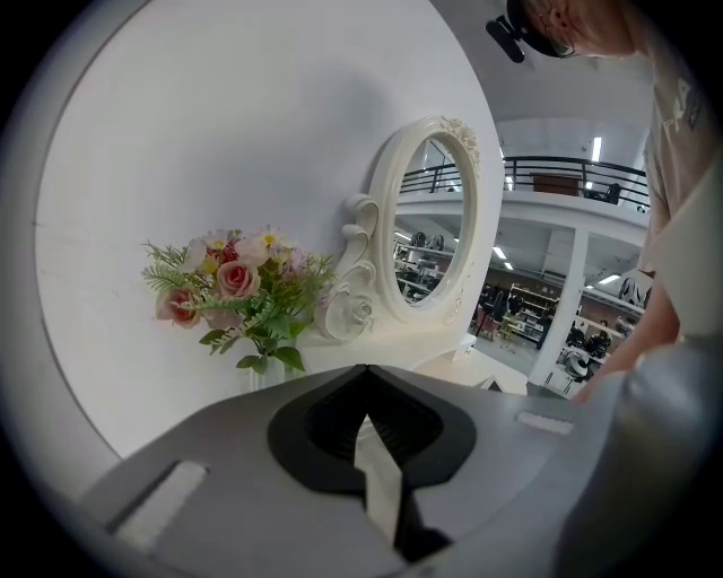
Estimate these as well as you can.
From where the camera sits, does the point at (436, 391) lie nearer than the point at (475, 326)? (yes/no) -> yes
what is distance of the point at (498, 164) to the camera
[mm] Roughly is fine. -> 810 millimetres
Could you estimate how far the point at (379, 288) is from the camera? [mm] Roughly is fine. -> 395 millimetres
